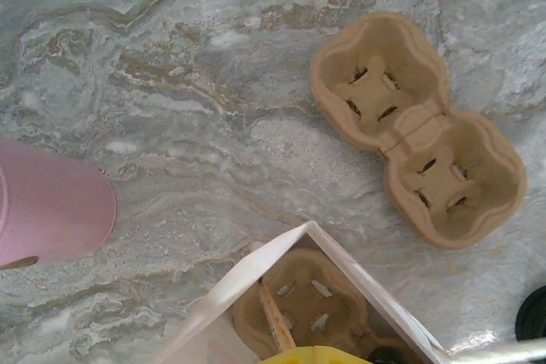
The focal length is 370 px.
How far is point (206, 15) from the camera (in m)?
0.38
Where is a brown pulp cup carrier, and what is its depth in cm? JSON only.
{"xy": [456, 175], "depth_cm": 35.0}
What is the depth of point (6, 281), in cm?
38.7
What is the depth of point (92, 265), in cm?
38.5
